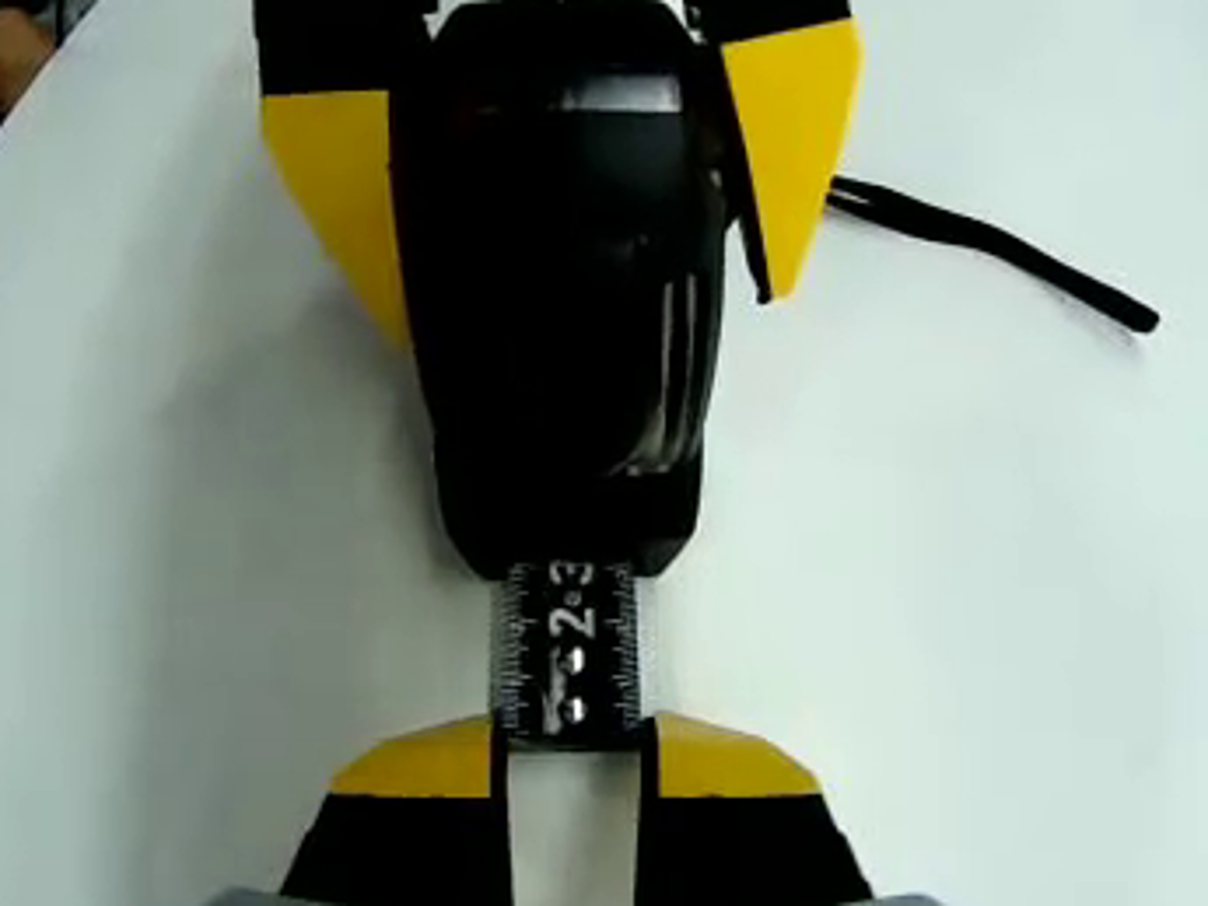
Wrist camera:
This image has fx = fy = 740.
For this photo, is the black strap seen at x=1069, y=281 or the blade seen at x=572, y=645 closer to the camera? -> The blade.
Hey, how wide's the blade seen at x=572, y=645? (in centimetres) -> Roughly 2.4 centimetres.
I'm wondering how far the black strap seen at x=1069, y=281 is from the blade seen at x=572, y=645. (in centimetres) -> Roughly 16.1 centimetres.
